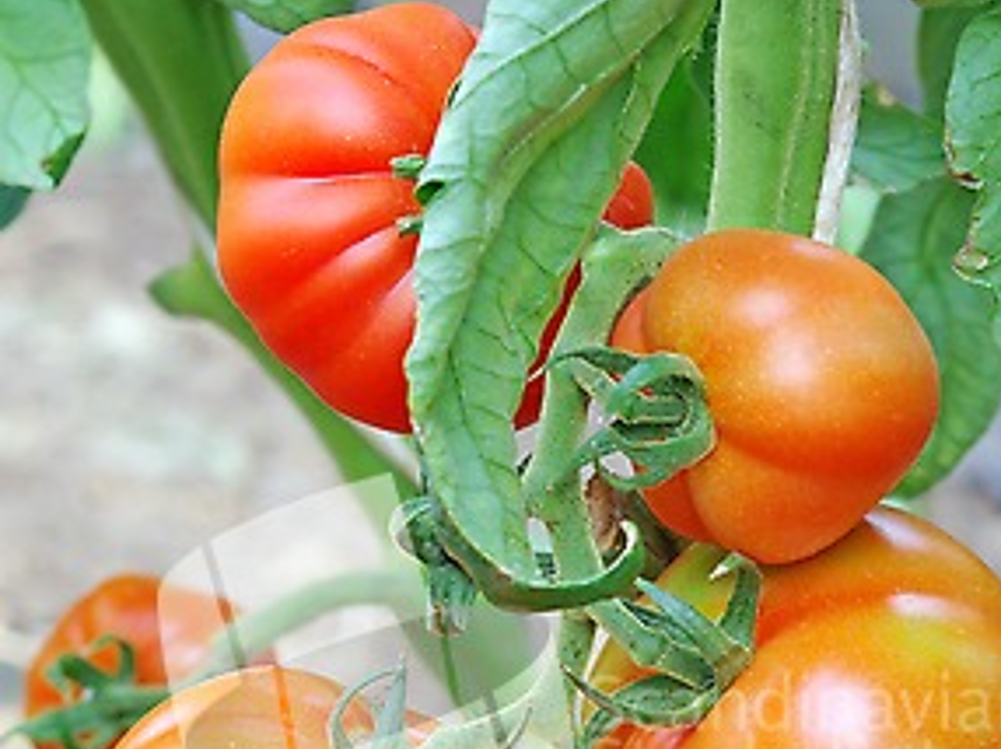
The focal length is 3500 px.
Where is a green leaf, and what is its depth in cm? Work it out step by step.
Pixel: (943, 316)
Endpoints: (918, 187), (964, 456)
Size in pixels = √((964 − 918)² + (456 − 187)²) = 273 px
Actual size ≈ 5.3 cm
Distance from the camera = focal length × actual size / size in pixels = 3500 × 5.3 / 273 = 67.9 cm
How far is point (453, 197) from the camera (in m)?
0.470
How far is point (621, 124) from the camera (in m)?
0.493
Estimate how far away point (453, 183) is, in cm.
47.0
